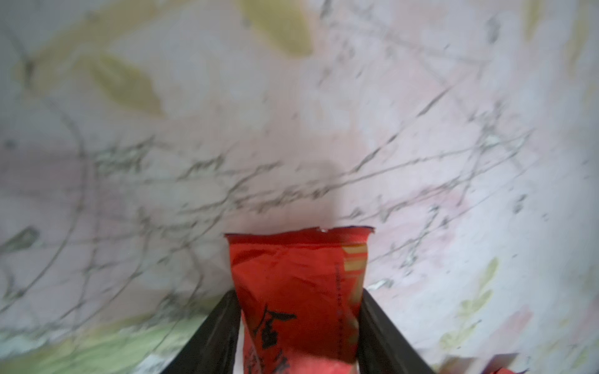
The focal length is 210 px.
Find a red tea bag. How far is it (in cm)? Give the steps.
Location: (298, 271)
Opposite edges: (240, 304), (361, 300)
Apparent size = √((361 - 240)² + (304 - 300)²) = 121 px
Real size ≈ 4.7 cm
Depth = focal length · real size / apparent size = 210 · 4.7 / 121 = 8.2 cm
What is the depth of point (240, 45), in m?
0.067
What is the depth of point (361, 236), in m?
0.106
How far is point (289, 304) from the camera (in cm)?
7.8
